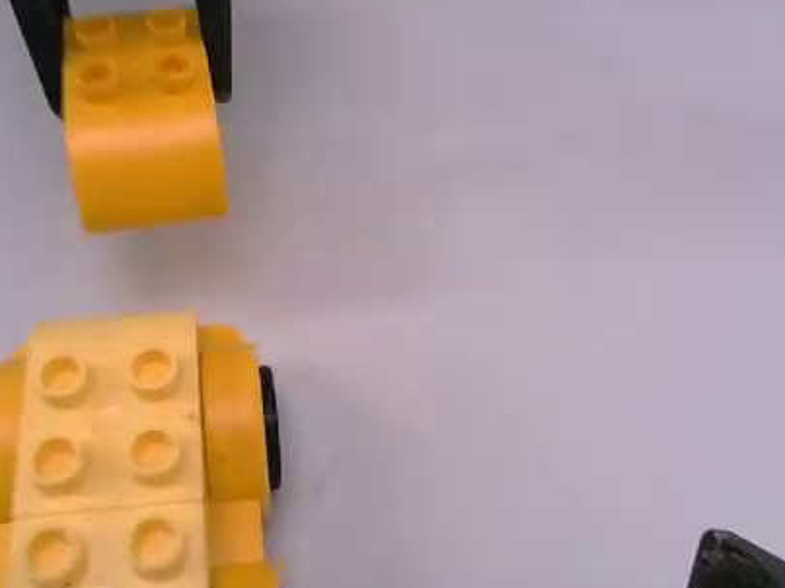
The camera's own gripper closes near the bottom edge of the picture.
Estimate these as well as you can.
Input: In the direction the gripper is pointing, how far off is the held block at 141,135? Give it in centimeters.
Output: That'd be 8.8 cm.
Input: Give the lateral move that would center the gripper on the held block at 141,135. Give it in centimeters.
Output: Roughly 3.7 cm left for the held block at 141,135.
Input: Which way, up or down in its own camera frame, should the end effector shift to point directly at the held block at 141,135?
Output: I'd say up.
